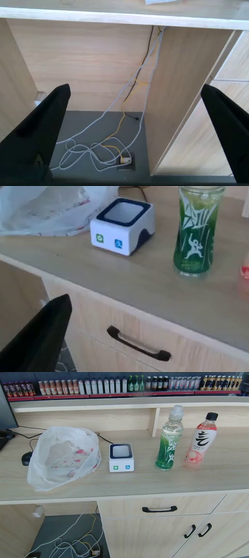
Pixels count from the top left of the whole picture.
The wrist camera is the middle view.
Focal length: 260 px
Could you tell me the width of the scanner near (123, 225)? About 0.135 meters.
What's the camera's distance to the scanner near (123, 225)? About 0.491 meters.
